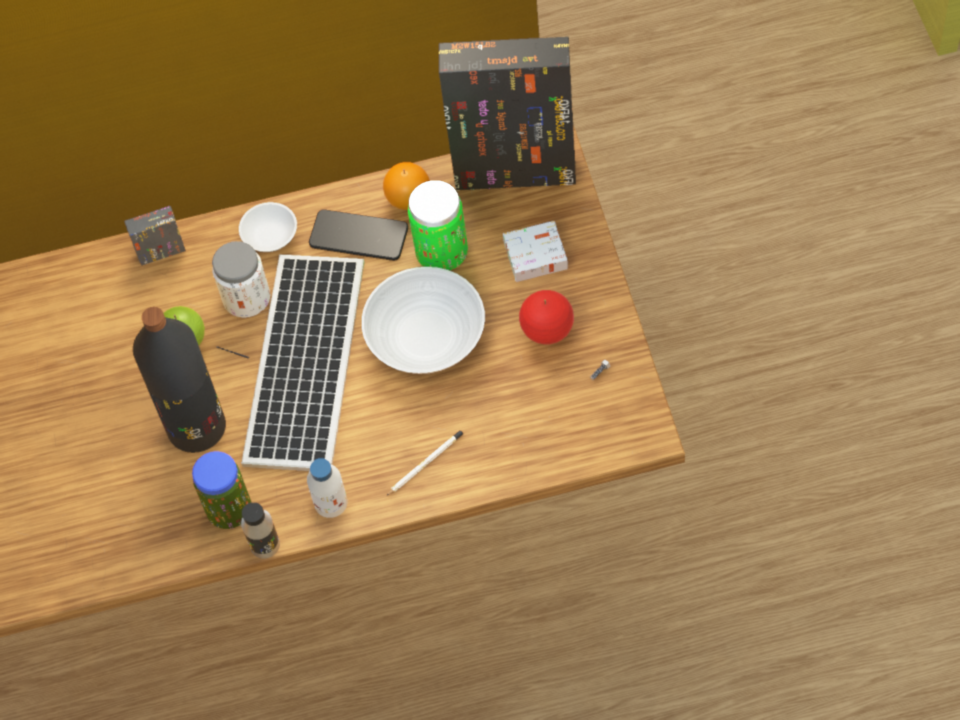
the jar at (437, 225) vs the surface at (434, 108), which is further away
The surface at (434, 108).
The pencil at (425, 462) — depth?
Roughly 2.98 m.
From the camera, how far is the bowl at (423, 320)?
Roughly 3.11 m.
